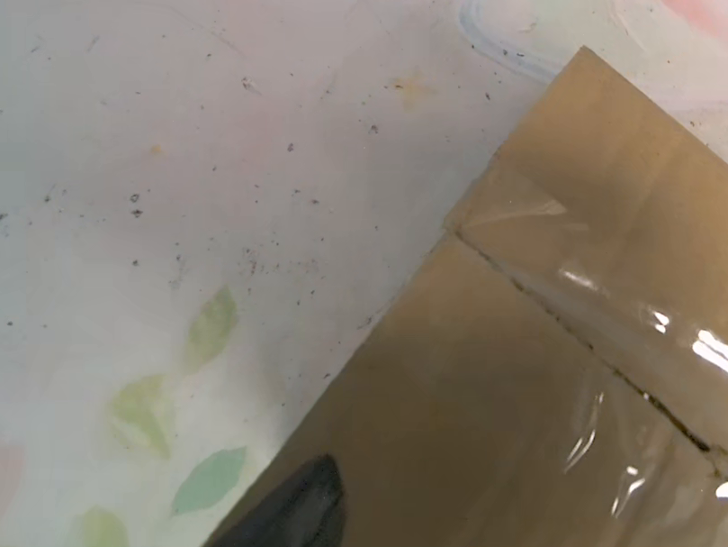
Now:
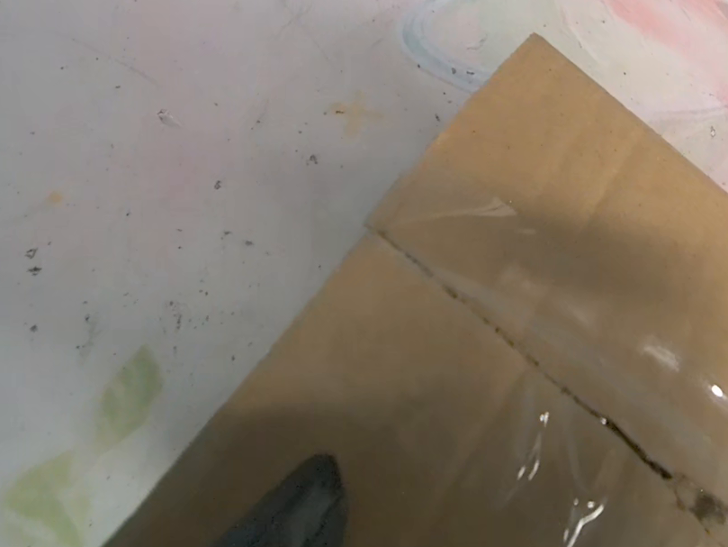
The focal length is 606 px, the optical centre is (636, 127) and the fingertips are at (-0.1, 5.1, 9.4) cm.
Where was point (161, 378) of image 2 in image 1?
[237, 314]
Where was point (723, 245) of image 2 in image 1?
out of view
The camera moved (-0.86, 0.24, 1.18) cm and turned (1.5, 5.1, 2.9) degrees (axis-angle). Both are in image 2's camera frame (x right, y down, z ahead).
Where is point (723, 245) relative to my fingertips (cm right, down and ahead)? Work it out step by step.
Same point in image 1: out of view, so can't triangulate
Depth ≈ 14.8 cm
Right of the camera ≈ 2.1 cm
Down from the camera ≈ 2.7 cm
From the fingertips = (right, down, depth) - fingertips = (2.1, 2.7, 14.8) - (-0.1, 5.1, 9.4) = (2.2, -2.4, 5.4) cm
If I closed now, would that point be between the fingertips? no
